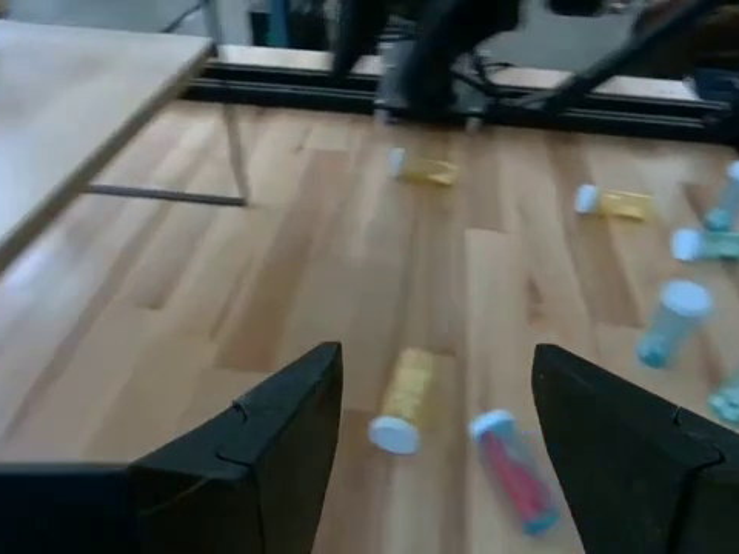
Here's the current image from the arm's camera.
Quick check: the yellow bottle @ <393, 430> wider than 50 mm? no
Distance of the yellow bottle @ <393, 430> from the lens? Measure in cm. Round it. Seen from the camera, the yellow bottle @ <393, 430> lies at a depth of 28 cm.
